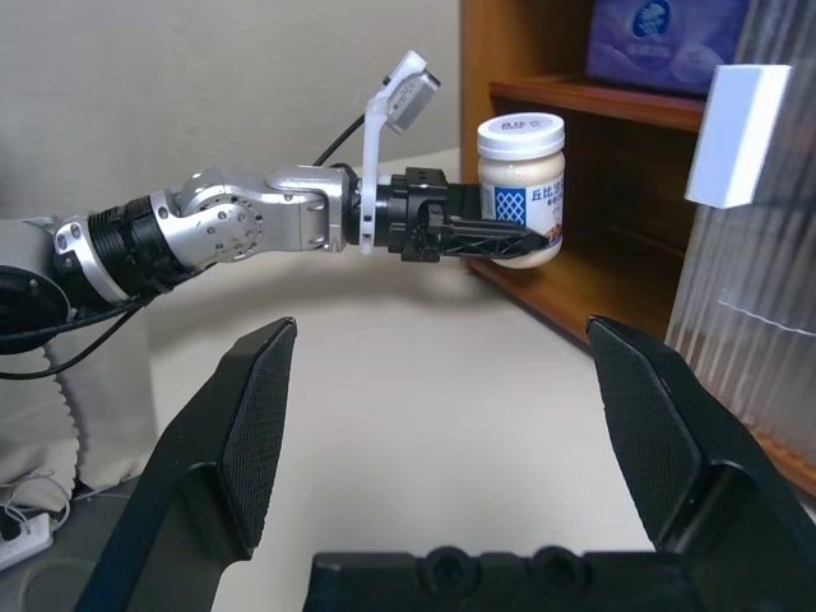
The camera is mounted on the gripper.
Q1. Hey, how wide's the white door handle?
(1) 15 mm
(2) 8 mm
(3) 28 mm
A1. 3

